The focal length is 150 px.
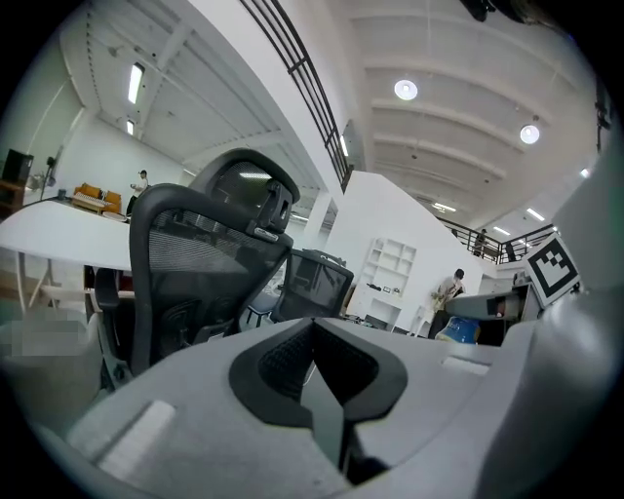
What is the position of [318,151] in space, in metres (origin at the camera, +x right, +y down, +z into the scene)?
(0.138, -1.585, 2.210)

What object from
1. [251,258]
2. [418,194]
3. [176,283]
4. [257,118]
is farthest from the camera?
[418,194]

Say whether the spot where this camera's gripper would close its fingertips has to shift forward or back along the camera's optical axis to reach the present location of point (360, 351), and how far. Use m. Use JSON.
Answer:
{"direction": "back", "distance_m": 0.046}

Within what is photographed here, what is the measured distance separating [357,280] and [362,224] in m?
1.326

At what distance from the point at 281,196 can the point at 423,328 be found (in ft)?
11.875

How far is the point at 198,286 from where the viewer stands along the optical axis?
0.332m

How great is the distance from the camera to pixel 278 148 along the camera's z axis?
2.516 meters

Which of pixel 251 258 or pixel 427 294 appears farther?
pixel 427 294

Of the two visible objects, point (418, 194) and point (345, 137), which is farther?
point (418, 194)

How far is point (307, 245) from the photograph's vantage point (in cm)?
300.2

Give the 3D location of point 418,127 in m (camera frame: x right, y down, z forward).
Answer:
(3.290, -3.630, 3.127)

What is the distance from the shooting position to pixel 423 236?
2.821 meters

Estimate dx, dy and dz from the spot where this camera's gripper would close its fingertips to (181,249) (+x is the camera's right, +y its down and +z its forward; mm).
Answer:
(-263, -49, 130)

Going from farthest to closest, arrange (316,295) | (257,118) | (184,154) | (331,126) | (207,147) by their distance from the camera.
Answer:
(184,154) → (207,147) → (331,126) → (257,118) → (316,295)

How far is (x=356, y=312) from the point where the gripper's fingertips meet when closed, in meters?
3.019

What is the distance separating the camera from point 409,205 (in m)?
3.069

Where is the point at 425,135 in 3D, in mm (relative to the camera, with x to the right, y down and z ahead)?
(3602, -3464, 3251)

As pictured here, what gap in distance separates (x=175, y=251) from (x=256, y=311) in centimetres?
96.1

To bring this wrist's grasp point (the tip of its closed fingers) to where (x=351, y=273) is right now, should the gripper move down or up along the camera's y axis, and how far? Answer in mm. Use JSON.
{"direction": "down", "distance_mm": 107}

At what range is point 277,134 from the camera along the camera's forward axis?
6.694ft

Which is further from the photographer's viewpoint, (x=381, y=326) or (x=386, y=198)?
(x=386, y=198)

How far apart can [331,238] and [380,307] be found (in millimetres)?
1986

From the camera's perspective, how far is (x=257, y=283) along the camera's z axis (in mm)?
568

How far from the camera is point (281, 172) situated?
350 millimetres

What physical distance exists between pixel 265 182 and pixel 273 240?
154 mm

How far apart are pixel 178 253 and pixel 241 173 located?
0.221 metres

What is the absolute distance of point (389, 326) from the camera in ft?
8.865
